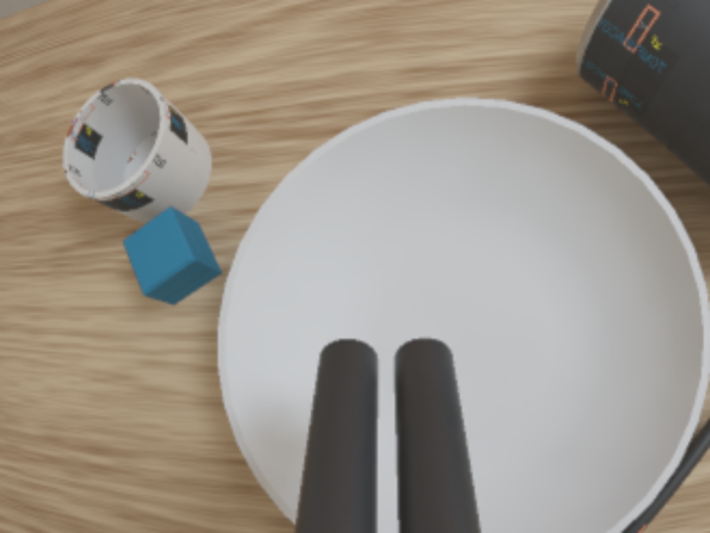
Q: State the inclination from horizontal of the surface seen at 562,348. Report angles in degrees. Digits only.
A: 3
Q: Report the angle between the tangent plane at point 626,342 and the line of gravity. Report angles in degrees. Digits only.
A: 51
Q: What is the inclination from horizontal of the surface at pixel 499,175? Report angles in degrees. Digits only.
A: 43
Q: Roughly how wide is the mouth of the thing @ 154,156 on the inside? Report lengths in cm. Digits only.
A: 5.1
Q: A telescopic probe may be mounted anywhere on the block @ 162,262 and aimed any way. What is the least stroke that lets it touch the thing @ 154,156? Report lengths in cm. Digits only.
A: 0.8
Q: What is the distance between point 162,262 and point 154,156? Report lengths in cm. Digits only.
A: 4.3
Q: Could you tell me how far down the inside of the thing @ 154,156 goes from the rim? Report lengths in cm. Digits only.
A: 4.4
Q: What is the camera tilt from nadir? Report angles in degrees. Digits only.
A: 18
